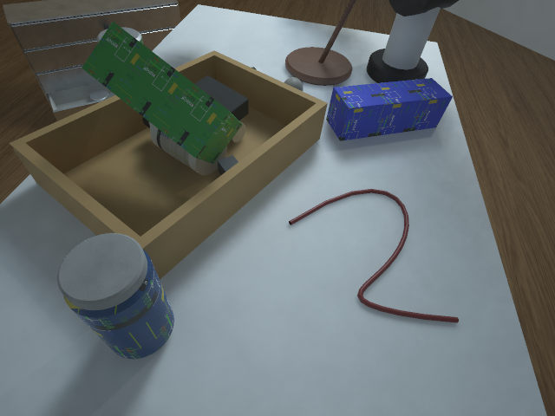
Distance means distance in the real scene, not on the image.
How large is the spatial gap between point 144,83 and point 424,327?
1.468ft

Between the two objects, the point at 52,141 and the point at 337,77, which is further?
the point at 337,77

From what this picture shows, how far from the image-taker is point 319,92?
71.0 centimetres

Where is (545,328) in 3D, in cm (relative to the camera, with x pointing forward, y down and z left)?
(109.9, 40.5, -89.9)

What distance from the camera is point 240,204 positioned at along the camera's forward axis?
0.479 meters

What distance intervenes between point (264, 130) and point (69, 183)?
32.8cm

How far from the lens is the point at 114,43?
0.403 meters

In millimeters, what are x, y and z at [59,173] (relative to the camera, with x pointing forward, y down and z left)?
(402, -42, 267)

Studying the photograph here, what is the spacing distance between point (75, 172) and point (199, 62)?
28.8cm

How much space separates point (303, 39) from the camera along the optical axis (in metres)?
0.873

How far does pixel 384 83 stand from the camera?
24.20 inches

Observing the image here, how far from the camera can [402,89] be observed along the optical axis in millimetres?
605

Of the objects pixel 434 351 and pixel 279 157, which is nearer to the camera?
pixel 434 351

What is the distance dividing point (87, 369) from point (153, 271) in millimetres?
150

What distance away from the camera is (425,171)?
0.571m

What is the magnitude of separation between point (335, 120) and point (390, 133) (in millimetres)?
113

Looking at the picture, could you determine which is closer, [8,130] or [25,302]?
[25,302]

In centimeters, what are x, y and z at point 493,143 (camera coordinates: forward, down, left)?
(175.0, -34.5, -115.5)

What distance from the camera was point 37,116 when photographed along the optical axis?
1605 millimetres

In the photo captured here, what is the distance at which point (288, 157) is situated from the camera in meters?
0.531

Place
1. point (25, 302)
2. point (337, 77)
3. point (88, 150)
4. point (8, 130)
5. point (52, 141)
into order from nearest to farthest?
point (25, 302) → point (52, 141) → point (88, 150) → point (337, 77) → point (8, 130)

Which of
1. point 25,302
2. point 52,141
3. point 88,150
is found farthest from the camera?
point 88,150

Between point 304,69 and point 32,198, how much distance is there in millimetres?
570
